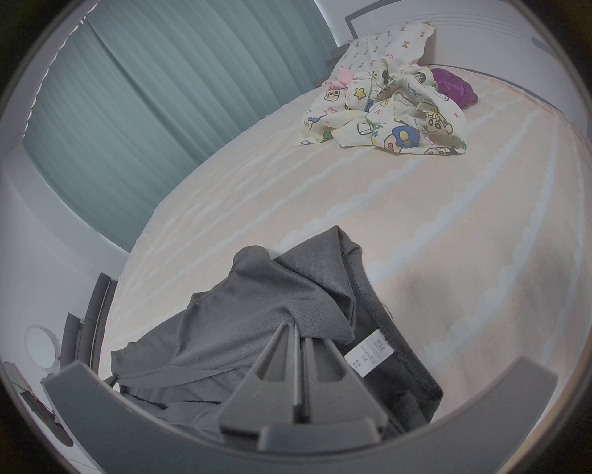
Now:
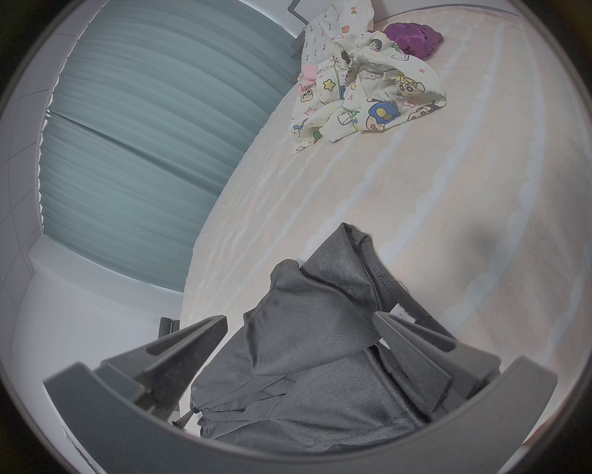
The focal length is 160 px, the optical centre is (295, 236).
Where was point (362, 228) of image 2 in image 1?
[353, 238]
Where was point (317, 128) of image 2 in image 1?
[331, 129]
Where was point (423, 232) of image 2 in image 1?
[418, 260]
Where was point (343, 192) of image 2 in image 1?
[341, 196]
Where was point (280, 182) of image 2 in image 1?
[272, 167]
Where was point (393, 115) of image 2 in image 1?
[413, 143]
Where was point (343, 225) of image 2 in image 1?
[336, 228]
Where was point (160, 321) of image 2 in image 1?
[99, 276]
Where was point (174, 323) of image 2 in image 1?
[112, 284]
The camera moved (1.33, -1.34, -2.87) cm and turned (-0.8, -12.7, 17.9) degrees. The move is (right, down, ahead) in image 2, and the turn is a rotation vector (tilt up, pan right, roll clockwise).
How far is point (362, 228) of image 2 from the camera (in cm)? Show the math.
In image 1: (353, 238)
Lens distortion: small
With the camera's turn undone = (353, 238) rotated by (0.8, 12.7, -17.9) degrees = (394, 210)
Shift in x = 394 − 362 = 32 px
Pixels from centre = 394 − 295 = 99 px
Depth = (focal length × move right − pixels from centre × move ahead) ÷ shift = (160 × 1.33 − 99 × (-2.87)) ÷ 32 = (212.8 − (-284.13)) ÷ 32 = 496.93 ÷ 32 = 15.5 cm
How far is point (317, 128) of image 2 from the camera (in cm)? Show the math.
In image 1: (331, 129)
Lens distortion: too large to triangulate
Depth ≈ 26.9 cm
